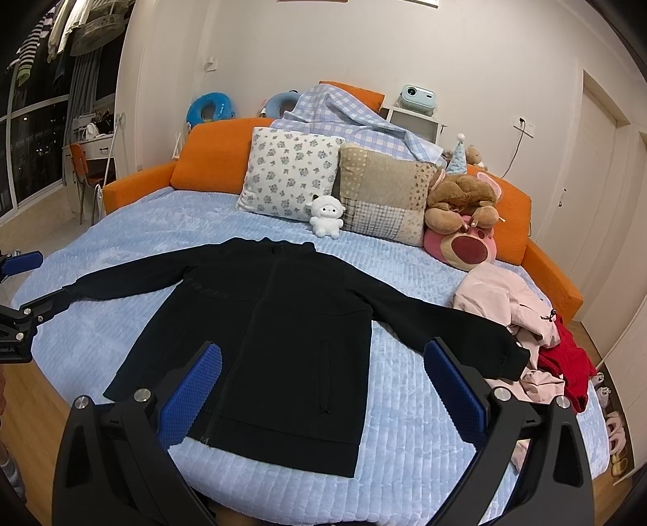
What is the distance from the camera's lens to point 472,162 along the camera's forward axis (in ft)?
3.56

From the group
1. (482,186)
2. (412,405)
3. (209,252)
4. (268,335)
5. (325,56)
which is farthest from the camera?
(325,56)

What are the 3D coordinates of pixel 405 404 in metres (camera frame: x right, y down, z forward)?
(0.153, 0.263, 0.401)

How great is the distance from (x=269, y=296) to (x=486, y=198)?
3.060 ft

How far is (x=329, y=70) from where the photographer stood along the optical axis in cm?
109.6

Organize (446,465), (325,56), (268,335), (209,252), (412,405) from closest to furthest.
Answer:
(446,465) < (412,405) < (268,335) < (209,252) < (325,56)

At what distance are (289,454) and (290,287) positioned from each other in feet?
1.34

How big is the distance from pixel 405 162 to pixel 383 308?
0.63 metres

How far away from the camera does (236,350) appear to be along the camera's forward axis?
1.473 feet

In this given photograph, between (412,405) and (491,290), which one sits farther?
(491,290)

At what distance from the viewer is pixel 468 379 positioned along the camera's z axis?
76 mm

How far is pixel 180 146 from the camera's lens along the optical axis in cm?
130.8

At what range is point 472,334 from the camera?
1.522 feet

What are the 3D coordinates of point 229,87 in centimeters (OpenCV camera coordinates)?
(-59.3, -111.1, 122.3)

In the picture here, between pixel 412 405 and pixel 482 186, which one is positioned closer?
pixel 412 405

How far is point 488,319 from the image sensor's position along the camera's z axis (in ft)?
1.52

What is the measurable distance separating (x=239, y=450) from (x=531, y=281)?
1.31 meters

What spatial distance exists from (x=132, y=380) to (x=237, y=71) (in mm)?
1645

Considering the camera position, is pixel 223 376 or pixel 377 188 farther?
pixel 377 188

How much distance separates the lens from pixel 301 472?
0.910 ft

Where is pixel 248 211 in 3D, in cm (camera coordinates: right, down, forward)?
(-32.8, -22.7, 105.4)

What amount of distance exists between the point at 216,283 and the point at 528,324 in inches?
31.23

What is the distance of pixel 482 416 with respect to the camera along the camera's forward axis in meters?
0.06
